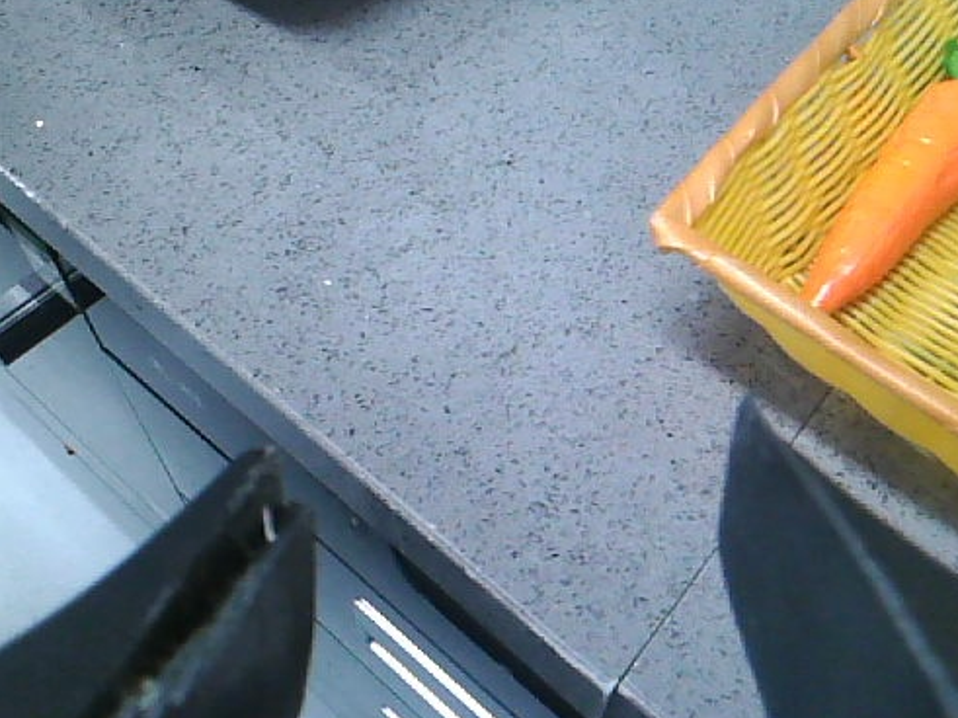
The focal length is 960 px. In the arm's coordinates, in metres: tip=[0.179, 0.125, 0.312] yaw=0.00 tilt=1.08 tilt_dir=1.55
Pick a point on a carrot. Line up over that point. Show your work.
Carrot: pixel (908, 192)
Going straight down, the gripper lands: below the picture
Offset right in the picture ~ 0.162 m
Offset up in the picture ~ 0.208 m
Picture right, in the arm's axes = (cos(yaw), sin(yaw)) = (cos(0.00), sin(0.00)) = (1.000, 0.000)
Picture up, in the arm's axes = (-sin(yaw), cos(yaw)) = (0.000, 1.000)
Move = offset right * picture right + offset up * picture up = 0.162 * (1.000, 0.000) + 0.208 * (0.000, 1.000) = (0.162, 0.208) m
Target = tip + move = (0.179, 0.125) + (0.162, 0.208) = (0.341, 0.333) m
Distance to move = sqrt(0.162**2 + 0.208**2) = 0.264 m
Already lined up (within 0.02 m)? 0.264 >= 0.02, so no
